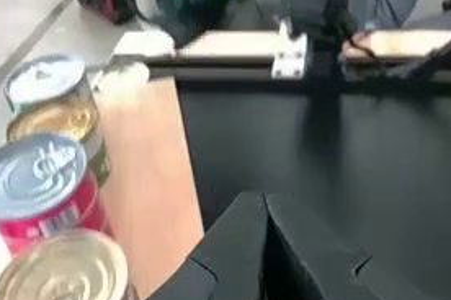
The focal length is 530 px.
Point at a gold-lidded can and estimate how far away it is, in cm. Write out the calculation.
Location: (64, 284)
Endpoints: (0, 276), (128, 276)
Apparent span = 128 - 0 = 128 px
Physical span ≈ 7.9 cm
Depth = focal length * physical span / apparent span = 530 * 7.9 / 128 = 32.7 cm
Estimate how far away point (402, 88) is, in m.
0.827
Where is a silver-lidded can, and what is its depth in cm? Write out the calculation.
Location: (46, 80)
Endpoints: (4, 86), (86, 79)
Apparent span = sqrt((86 - 4)^2 + (86 - 79)^2) = 82 px
Physical span ≈ 9.0 cm
Depth = focal length * physical span / apparent span = 530 * 9.0 / 82 = 58.2 cm
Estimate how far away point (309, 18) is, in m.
0.775
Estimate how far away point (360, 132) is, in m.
0.757
